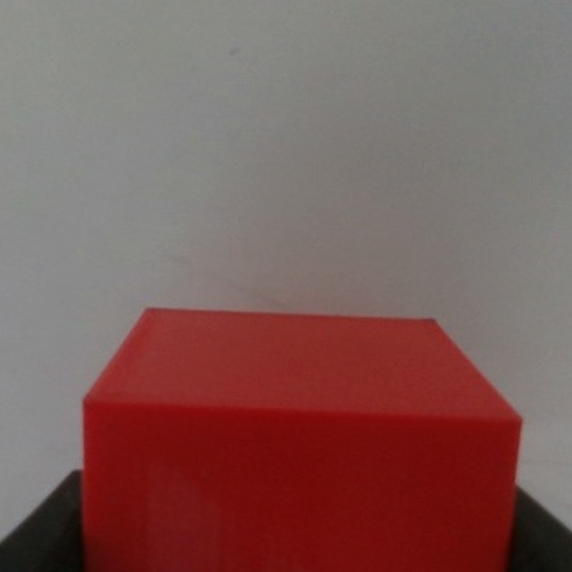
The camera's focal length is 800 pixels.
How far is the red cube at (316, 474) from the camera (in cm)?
9.7
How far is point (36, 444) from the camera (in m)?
0.178
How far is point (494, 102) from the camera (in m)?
0.155
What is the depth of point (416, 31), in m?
0.154
